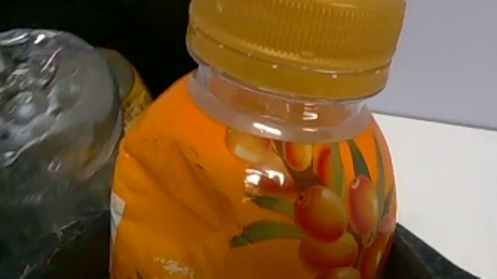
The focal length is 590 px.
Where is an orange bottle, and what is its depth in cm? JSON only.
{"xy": [251, 248], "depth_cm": 10.5}
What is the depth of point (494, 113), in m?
0.582
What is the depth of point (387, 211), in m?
0.120
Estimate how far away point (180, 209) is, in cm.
10.7
